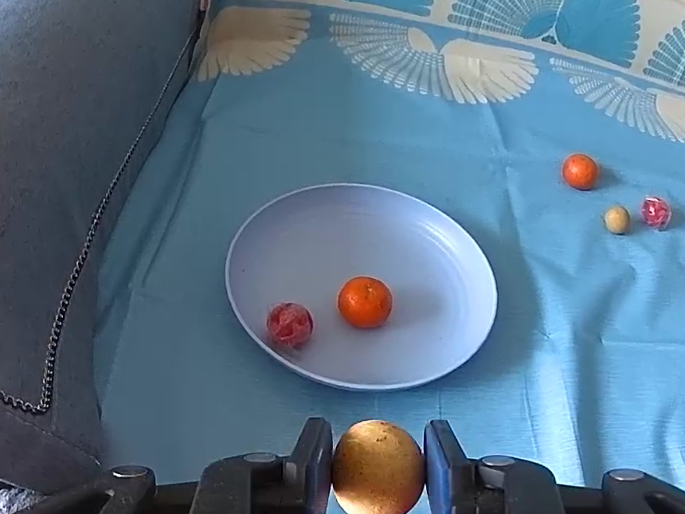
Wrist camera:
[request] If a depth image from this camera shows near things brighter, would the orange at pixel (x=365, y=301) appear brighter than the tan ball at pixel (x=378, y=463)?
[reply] no
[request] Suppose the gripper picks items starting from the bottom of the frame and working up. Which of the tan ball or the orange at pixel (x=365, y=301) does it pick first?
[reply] the tan ball
